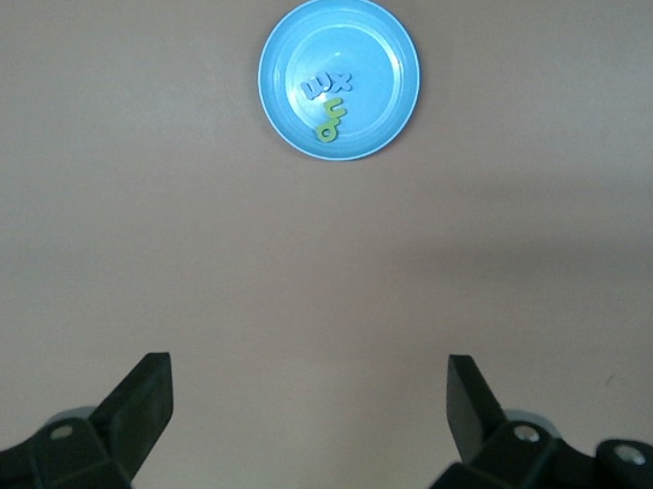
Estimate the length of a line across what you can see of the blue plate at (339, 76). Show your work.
Actual span ~ 19.9 cm
Opposite edges: (258, 77), (418, 77)
Span in pixels = 418 - 258 = 160 px
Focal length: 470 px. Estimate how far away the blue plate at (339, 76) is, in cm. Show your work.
Distance = focal length * actual span / span in pixels = 470 * 19.9 / 160 = 58.5 cm
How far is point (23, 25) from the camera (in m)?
0.604
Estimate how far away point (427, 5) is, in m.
0.578
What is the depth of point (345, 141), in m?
0.594
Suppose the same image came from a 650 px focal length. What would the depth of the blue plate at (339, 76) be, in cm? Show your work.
Distance = focal length * actual span / span in pixels = 650 * 19.9 / 160 = 80.8 cm
